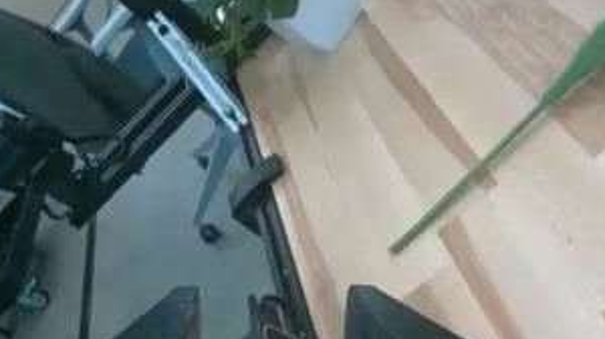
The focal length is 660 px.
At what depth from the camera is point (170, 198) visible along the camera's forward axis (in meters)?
2.67

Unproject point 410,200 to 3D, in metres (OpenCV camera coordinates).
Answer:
(0.066, 0.020, 0.426)

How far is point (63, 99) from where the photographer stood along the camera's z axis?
5.343 ft

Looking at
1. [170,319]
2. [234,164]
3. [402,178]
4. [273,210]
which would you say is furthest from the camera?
[234,164]

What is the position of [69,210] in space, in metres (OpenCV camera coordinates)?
(-0.289, 0.051, 0.782)

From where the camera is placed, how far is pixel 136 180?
3039 millimetres

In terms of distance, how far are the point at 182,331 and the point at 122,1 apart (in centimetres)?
62.3

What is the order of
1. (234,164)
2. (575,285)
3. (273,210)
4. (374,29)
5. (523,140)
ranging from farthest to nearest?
(234,164) → (374,29) → (273,210) → (523,140) → (575,285)

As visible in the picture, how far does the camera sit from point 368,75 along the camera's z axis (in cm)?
54.1

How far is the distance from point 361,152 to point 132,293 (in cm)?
214.9

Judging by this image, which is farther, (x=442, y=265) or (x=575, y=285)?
(x=442, y=265)

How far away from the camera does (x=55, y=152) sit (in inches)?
29.58

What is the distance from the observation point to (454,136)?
43.3 cm

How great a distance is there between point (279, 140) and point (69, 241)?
290.2 cm

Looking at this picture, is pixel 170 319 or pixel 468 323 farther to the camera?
pixel 468 323

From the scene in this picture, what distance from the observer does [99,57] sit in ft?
5.52

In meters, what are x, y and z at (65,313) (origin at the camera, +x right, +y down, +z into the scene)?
(-1.054, 0.642, 2.780)

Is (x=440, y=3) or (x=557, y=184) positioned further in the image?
(x=440, y=3)

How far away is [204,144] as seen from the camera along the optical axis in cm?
267.3

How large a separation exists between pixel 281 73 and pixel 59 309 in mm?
2561

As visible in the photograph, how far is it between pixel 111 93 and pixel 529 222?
147.8 cm

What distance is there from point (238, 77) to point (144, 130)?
14.8cm

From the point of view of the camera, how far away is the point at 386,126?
48.7 cm
